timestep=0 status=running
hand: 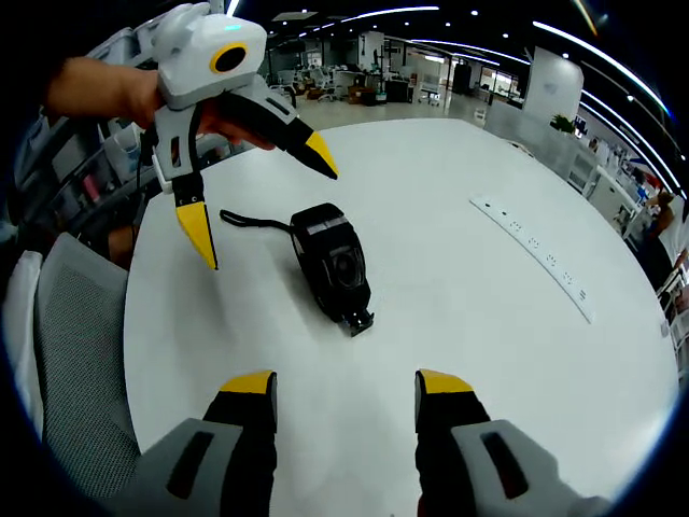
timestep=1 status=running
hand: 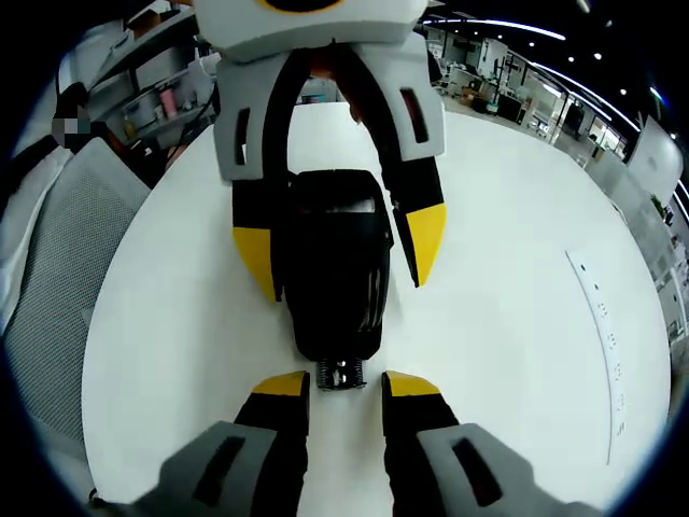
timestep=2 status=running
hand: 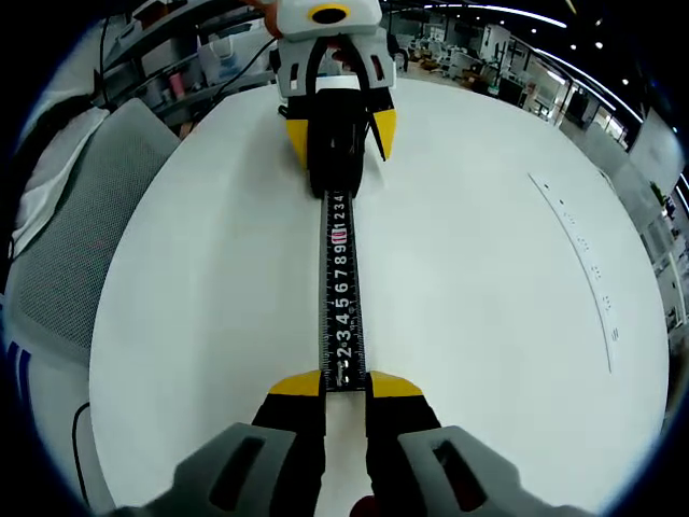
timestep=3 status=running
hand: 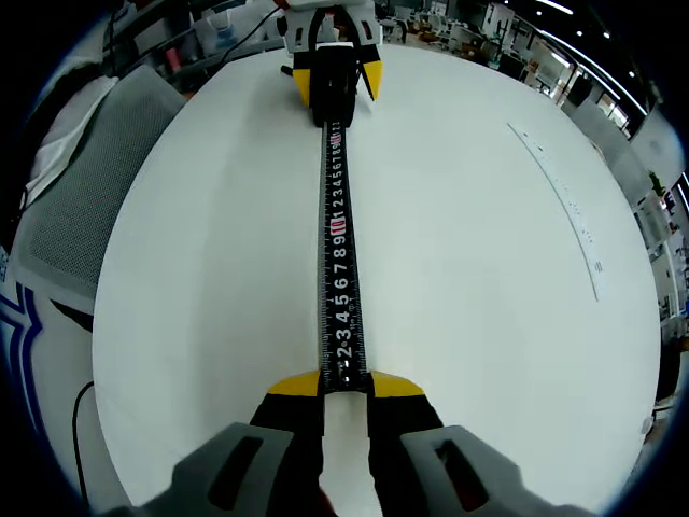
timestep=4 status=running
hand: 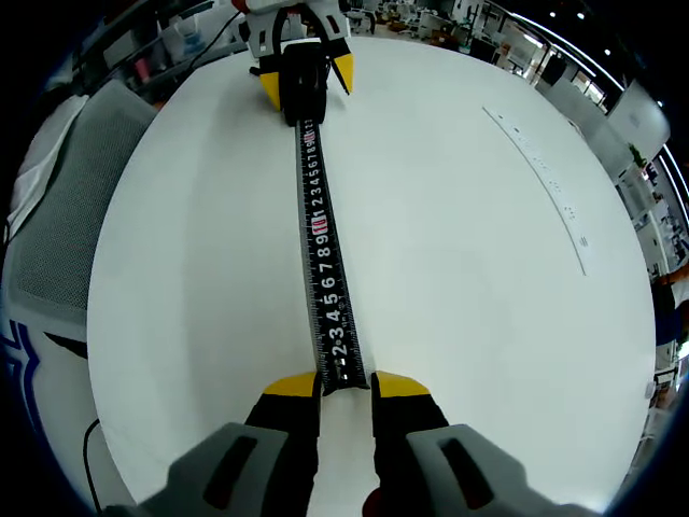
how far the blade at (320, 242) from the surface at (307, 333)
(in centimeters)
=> Roughly 5.8 centimetres.
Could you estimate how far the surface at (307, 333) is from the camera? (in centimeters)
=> Roughly 13.6 centimetres.
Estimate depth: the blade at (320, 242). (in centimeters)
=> It's roughly 14.5 centimetres from the lens.
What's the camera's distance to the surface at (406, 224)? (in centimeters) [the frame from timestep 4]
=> Roughly 16.5 centimetres.
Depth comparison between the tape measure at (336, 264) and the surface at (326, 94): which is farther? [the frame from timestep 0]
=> The surface at (326, 94).
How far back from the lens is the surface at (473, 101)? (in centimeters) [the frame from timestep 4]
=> Somewhere near 26.2 centimetres.
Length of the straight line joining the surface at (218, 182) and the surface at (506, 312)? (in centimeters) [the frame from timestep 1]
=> approx 33.5 centimetres
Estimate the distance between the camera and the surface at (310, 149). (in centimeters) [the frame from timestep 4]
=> Approximately 17.8 centimetres.
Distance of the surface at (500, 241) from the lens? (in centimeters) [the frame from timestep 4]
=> Its depth is about 16.6 centimetres.
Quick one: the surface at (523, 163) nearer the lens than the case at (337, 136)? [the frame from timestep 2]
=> no
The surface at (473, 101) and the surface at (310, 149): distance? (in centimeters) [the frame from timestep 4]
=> They're about 30.6 centimetres apart.
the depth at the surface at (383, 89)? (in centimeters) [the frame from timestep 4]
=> About 24.5 centimetres from the camera.
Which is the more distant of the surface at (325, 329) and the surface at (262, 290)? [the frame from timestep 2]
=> The surface at (262, 290), by depth.
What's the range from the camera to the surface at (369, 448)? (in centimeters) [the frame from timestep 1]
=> Estimated at 10.0 centimetres.
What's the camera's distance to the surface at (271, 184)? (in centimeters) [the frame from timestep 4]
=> Depth: 17.4 centimetres.
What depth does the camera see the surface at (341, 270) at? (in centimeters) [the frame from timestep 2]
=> That's 14.7 centimetres.
